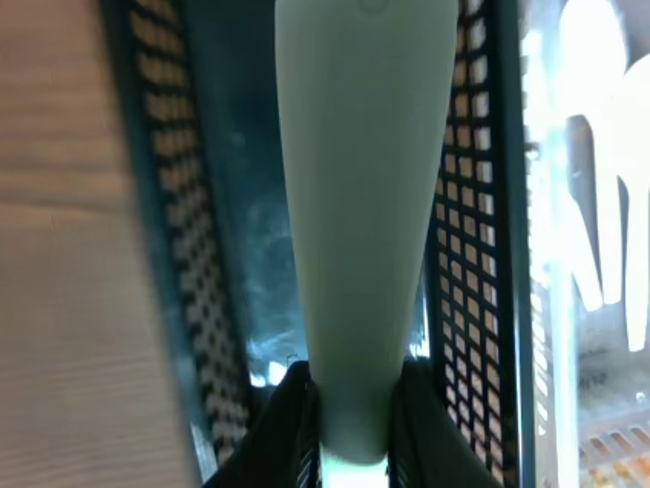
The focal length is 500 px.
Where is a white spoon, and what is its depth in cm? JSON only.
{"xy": [647, 95], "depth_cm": 24.7}
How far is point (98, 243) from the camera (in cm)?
23.6
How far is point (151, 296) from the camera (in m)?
0.24
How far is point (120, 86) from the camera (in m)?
0.14
